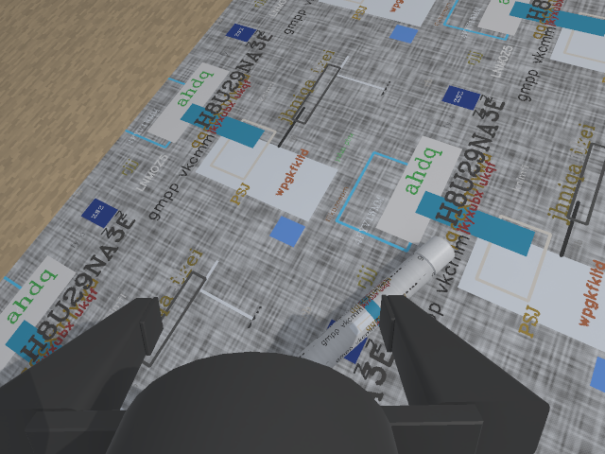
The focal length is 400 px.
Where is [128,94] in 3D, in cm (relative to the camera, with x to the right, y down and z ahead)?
(-69.6, -53.0, 159.1)

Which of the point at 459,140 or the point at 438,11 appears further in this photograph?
the point at 438,11

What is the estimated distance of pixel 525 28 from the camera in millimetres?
255

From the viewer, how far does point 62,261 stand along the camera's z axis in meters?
0.225

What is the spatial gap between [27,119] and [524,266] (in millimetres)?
1909

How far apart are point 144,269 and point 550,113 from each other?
24.4cm

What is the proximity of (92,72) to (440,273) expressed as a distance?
1.878 metres

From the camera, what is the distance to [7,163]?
151.5 centimetres

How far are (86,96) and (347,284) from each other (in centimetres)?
176.8

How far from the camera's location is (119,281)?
21.6 centimetres

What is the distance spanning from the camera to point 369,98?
0.247 m

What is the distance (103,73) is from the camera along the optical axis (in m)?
1.659

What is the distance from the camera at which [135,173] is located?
0.804 ft

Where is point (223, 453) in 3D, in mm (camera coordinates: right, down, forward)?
(-13, 36, 64)

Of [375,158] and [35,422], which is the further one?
[375,158]

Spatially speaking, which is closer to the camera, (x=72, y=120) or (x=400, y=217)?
(x=400, y=217)

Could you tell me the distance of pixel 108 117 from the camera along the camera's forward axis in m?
1.550

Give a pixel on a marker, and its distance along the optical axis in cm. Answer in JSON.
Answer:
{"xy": [370, 305], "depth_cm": 18.0}
